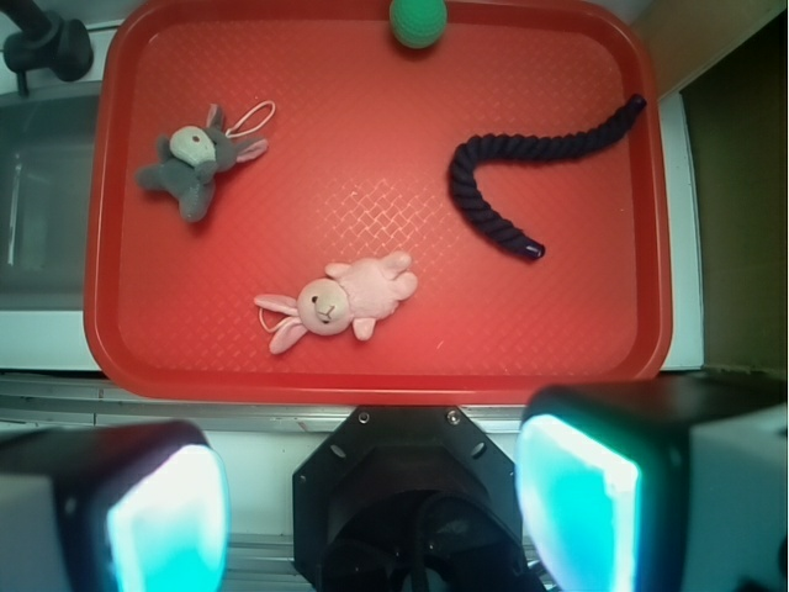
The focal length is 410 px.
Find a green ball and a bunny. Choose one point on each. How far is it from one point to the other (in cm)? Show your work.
Green ball: pixel (417, 21), depth ≈ 27.0 cm
Bunny: pixel (360, 292), depth ≈ 25.8 cm
Offset in the image plane ≈ 19.1 cm
Depth offset = 27.0 − 25.8 = 1.2 cm
Distance = √(offset in the image plane² + depth offset²) = √(19.1² + 1.2²) = 19.1 cm
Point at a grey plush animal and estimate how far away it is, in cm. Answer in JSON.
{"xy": [199, 153], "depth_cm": 25.0}
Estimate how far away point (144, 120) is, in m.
0.289
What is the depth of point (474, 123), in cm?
29.6
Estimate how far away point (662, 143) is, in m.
0.302
